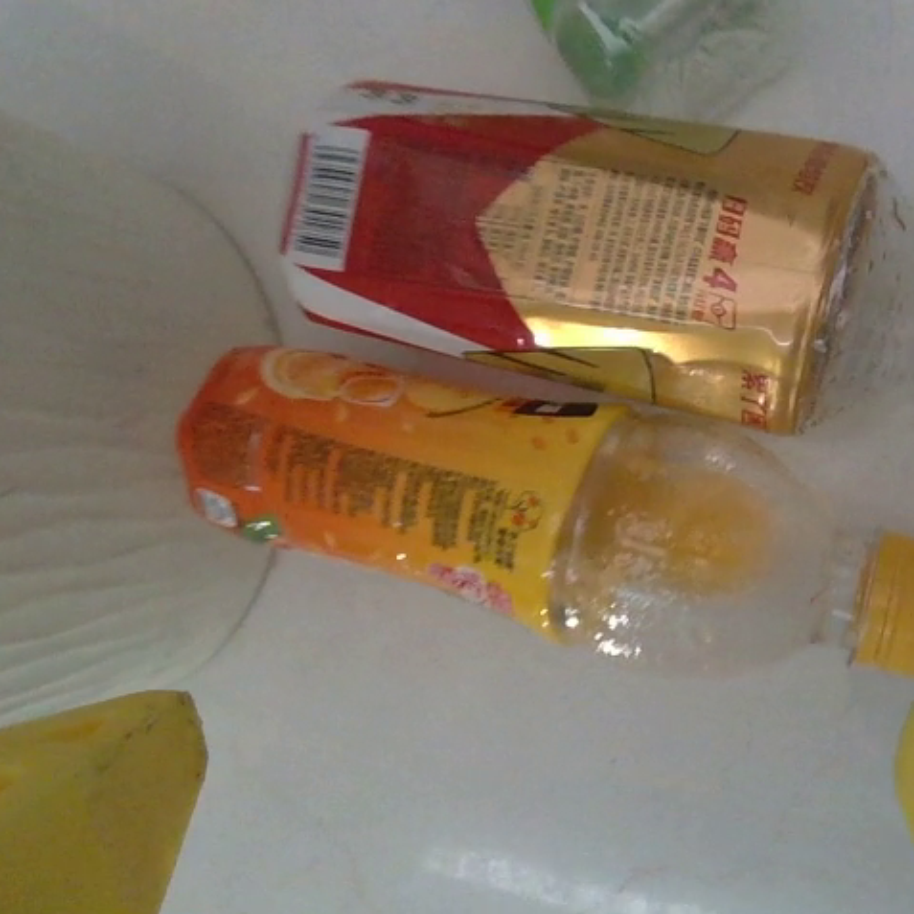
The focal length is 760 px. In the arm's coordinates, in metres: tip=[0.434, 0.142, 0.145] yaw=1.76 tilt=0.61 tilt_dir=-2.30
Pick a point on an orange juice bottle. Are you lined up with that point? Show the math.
Orange juice bottle: at (504, 508)
Going straight down, the gripper lands at: (689, 612)
Gap right in the image ≈ -0.039 m
Gap up in the image ≈ 0.023 m
Image right, in the arm's axes = (cos(yaw), sin(yaw)) = (cos(1.76), sin(1.76)) = (-0.188, 0.982)
Image up, in the arm's axes = (-sin(yaw), cos(yaw)) = (-0.982, -0.188)
Move = gap right × image right + gap up × image up = -0.039 × (-0.188, 0.982) + 0.023 × (-0.982, -0.188) = (-0.015, -0.043) m
Goal = tip + move = (0.434, 0.142) + (-0.015, -0.043) = (0.419, 0.099) m
Distance to move = √((-0.015)² + (-0.043)²) = 0.046 m
Lined up (within 0.02 m)? 0.046 ≥ 0.02, so no
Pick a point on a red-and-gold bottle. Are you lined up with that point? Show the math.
Red-and-gold bottle: at (581, 250)
Going straight down, the gripper lands at: (689, 612)
Gap right in the image ≈ -0.019 m
Gap up in the image ≈ 0.079 m
Image right, in the arm's axes = (cos(yaw), sin(yaw)) = (cos(1.76), sin(1.76)) = (-0.188, 0.982)
Image up, in the arm's axes = (-sin(yaw), cos(yaw)) = (-0.982, -0.188)
Move = gap right × image right + gap up × image up = -0.019 × (-0.188, 0.982) + 0.079 × (-0.982, -0.188) = (-0.074, -0.034) m
Goal = tip + move = (0.434, 0.142) + (-0.074, -0.034) = (0.360, 0.108) m
Distance to move = √((-0.074)² + (-0.034)²) = 0.081 m
Lined up (within 0.02 m)? 0.081 ≥ 0.02, so no
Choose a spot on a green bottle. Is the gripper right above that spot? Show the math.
Green bottle: at (648, 39)
Going straight down, the gripper lands at: (689, 612)
Gap right in the image ≈ -0.009 m
Gap up in the image ≈ 0.132 m
Image right, in the arm's axes = (cos(yaw), sin(yaw)) = (cos(1.76), sin(1.76)) = (-0.188, 0.982)
Image up, in the arm's axes = (-sin(yaw), cos(yaw)) = (-0.982, -0.188)
Move = gap right × image right + gap up × image up = -0.009 × (-0.188, 0.982) + 0.132 × (-0.982, -0.188) = (-0.128, -0.034) m
Goal = tip + move = (0.434, 0.142) + (-0.128, -0.034) = (0.306, 0.108) m
Distance to move = √((-0.128)² + (-0.034)²) = 0.132 m
Lined up (within 0.02 m)? 0.132 ≥ 0.02, so no
